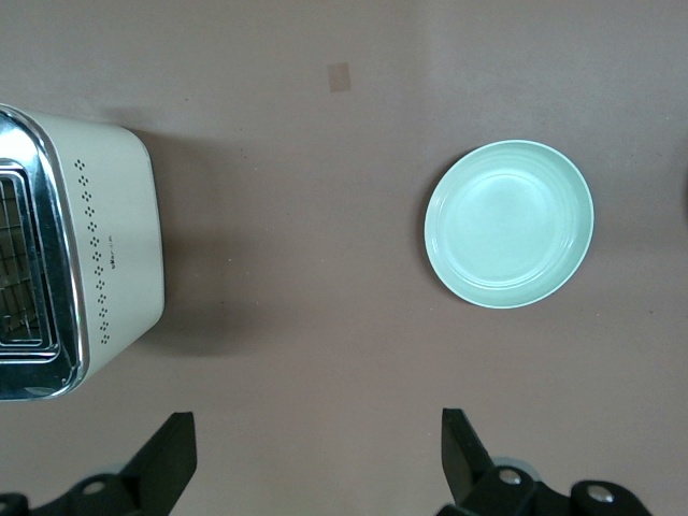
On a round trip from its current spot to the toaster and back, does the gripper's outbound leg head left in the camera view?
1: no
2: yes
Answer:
2
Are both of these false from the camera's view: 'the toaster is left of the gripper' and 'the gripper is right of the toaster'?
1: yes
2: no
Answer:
2
